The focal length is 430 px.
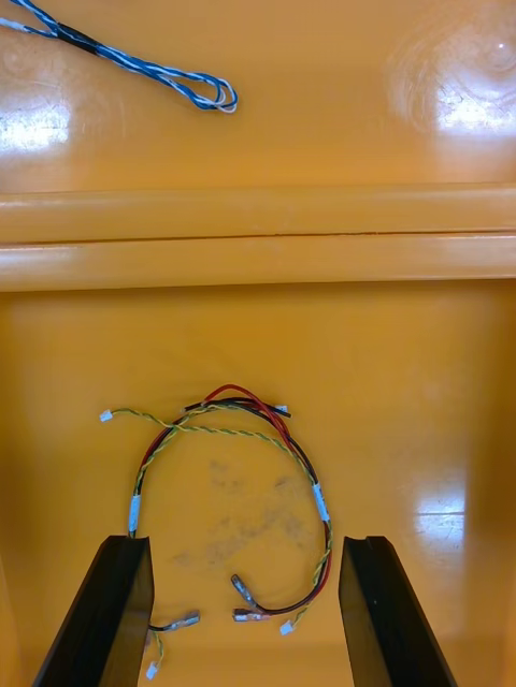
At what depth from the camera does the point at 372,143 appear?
186 millimetres

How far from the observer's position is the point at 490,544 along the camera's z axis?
23.9 cm

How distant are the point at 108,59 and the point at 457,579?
322 millimetres

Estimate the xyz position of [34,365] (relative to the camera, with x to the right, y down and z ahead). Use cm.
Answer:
(-10.6, 1.1, 20.9)

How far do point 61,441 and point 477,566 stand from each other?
0.244 m

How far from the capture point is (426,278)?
0.138 meters

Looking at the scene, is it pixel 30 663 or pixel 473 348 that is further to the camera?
pixel 30 663

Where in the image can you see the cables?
(319, 498)

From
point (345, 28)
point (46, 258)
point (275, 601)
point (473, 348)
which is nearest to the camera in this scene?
point (46, 258)

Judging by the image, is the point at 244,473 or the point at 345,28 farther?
the point at 244,473

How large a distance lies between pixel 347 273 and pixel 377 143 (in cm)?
8.6

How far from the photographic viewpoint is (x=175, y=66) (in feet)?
0.581

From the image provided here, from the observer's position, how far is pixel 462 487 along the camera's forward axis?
0.230 m

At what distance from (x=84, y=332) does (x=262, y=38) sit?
0.152 metres

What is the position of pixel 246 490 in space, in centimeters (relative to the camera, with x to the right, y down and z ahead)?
(-0.1, 7.9, 22.8)

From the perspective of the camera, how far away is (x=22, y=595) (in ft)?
0.800

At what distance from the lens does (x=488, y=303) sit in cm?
20.4

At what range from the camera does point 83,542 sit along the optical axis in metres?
0.235
